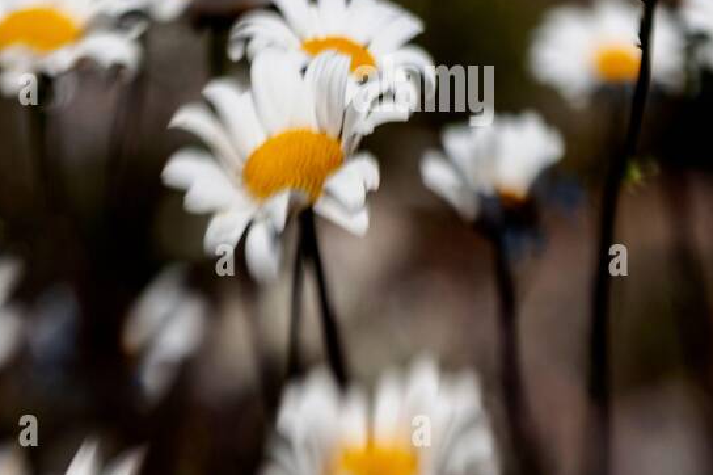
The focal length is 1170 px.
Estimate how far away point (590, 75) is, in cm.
26.8
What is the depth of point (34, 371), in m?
0.269
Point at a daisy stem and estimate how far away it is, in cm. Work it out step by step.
Pixel: (323, 297)
Endpoints: (304, 210), (342, 386)
Size in the image = √((342 − 304)² + (386 − 210)²) = 180 px
Actual size ≈ 3.3 cm
Distance from the camera = focal length × actual size / size in the image = 1170 × 3.3 / 180 = 21.4 cm
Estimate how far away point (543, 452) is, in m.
0.261
